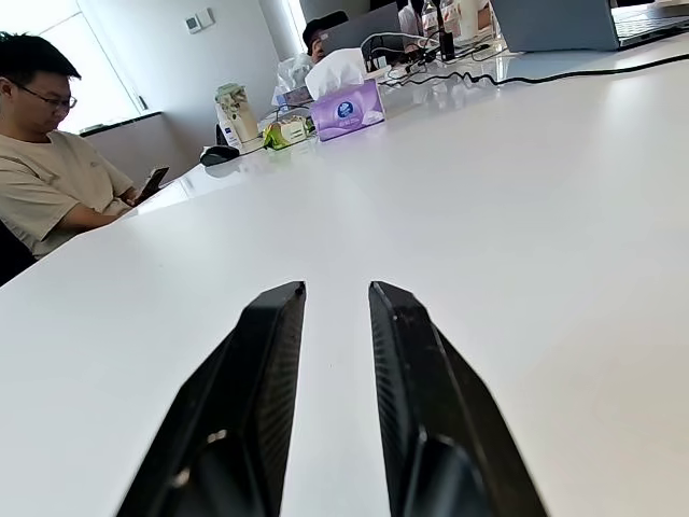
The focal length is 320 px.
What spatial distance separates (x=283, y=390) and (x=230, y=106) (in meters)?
0.996

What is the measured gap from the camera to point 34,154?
938 mm

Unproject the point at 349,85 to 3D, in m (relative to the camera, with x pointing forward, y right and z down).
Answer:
(0.561, 0.005, -0.328)

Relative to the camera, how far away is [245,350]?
0.065m

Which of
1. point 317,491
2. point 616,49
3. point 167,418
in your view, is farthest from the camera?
point 616,49

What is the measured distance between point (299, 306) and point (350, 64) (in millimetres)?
594

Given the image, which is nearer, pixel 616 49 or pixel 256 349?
pixel 256 349

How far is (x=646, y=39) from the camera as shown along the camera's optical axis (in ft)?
1.416

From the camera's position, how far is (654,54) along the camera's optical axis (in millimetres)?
377

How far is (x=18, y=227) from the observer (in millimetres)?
921

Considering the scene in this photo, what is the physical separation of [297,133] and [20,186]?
2.751ft

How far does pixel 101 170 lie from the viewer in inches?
44.61

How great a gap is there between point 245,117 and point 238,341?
99.4 centimetres

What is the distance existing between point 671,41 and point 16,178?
4.652 feet

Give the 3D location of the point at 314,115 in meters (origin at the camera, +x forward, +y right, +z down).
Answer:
(0.572, -0.055, -0.282)

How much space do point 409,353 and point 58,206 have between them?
1.261 m

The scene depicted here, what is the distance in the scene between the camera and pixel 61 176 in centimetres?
99.6

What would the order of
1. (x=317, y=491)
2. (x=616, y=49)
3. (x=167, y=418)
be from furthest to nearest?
1. (x=616, y=49)
2. (x=317, y=491)
3. (x=167, y=418)

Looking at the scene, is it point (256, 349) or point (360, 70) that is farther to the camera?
point (360, 70)

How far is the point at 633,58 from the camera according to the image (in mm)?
385

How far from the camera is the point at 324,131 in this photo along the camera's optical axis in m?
0.583

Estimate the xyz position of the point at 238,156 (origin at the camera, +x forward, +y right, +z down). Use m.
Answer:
(0.793, -0.263, -0.292)
